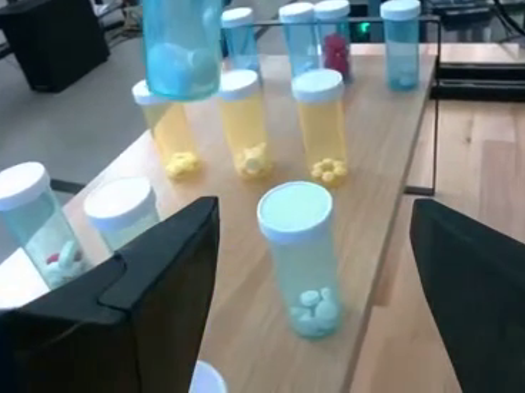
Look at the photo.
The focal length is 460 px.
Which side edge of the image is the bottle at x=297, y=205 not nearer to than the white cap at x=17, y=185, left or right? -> Left
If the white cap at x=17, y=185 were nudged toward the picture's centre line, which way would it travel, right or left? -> Right
